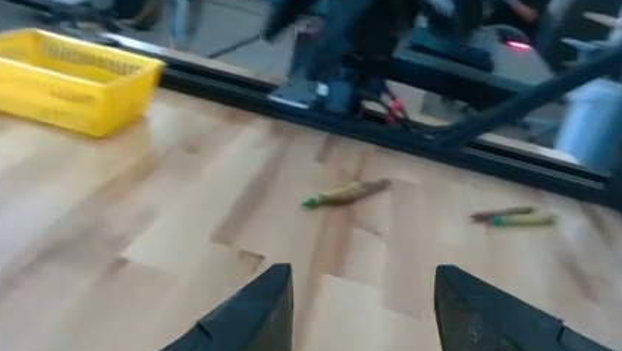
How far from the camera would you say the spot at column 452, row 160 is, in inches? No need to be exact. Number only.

22

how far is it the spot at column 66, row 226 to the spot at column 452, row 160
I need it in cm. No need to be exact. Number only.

42

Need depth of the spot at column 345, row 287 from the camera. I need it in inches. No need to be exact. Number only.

13

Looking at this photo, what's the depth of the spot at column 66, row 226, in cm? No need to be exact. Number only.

33

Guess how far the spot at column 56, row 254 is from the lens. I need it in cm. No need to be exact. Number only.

30

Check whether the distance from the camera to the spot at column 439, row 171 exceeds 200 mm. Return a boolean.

True

